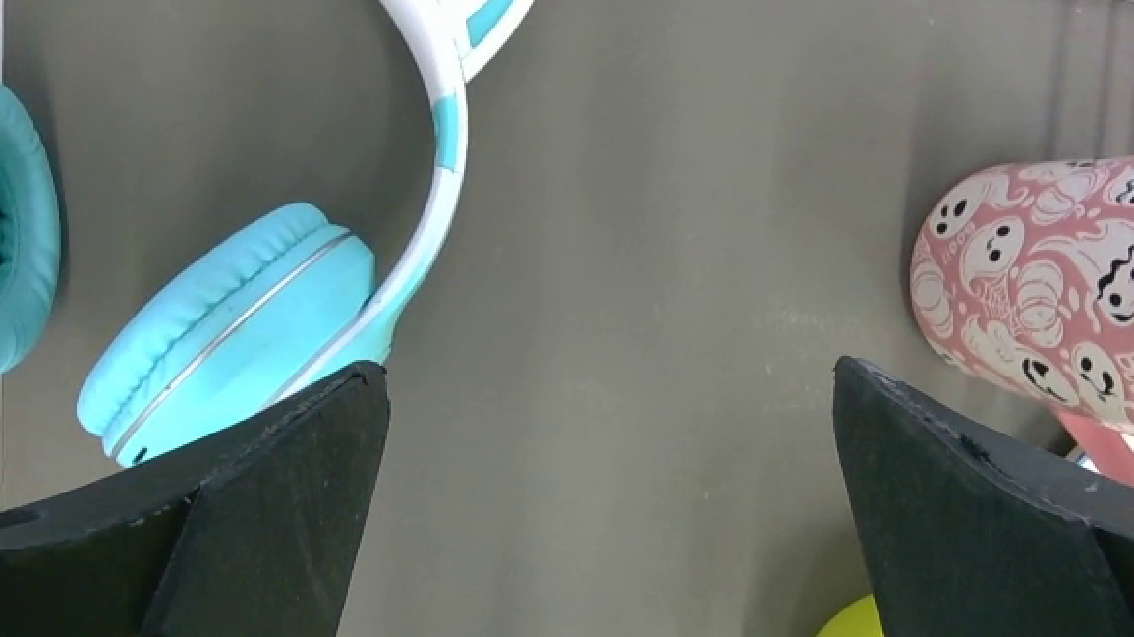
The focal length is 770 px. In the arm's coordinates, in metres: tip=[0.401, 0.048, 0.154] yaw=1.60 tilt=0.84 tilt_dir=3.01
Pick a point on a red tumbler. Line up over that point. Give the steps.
Red tumbler: at (1054, 299)
Where the gripper would land: (546, 317)
Offset right in the image ≈ 0.141 m
Offset up in the image ≈ 0.010 m
Image right, in the arm's axes = (cos(yaw), sin(yaw)) = (cos(1.60), sin(1.60)) = (-0.029, 1.000)
Image up, in the arm's axes = (-sin(yaw), cos(yaw)) = (-1.000, -0.029)
Move = offset right × image right + offset up × image up = 0.141 × (-0.029, 1.000) + 0.010 × (-1.000, -0.029) = (-0.014, 0.141) m
Goal = tip + move = (0.401, 0.048) + (-0.014, 0.141) = (0.387, 0.189) m
Distance to move = √((-0.014)² + 0.141²) = 0.142 m
Already lined up (within 0.02 m)? 0.142 ≥ 0.02, so no
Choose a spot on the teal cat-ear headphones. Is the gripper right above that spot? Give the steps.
Teal cat-ear headphones: at (258, 319)
Where the gripper would land: (546, 317)
Offset right in the image ≈ -0.081 m
Offset up in the image ≈ 0.007 m
Image right, in the arm's axes = (cos(yaw), sin(yaw)) = (cos(1.60), sin(1.60)) = (-0.029, 1.000)
Image up, in the arm's axes = (-sin(yaw), cos(yaw)) = (-1.000, -0.029)
Move = offset right × image right + offset up × image up = -0.081 × (-0.029, 1.000) + 0.007 × (-1.000, -0.029) = (-0.005, -0.081) m
Goal = tip + move = (0.401, 0.048) + (-0.005, -0.081) = (0.396, -0.033) m
Distance to move = √((-0.005)² + (-0.081)²) = 0.081 m
Lined up (within 0.02 m)? 0.081 ≥ 0.02, so no
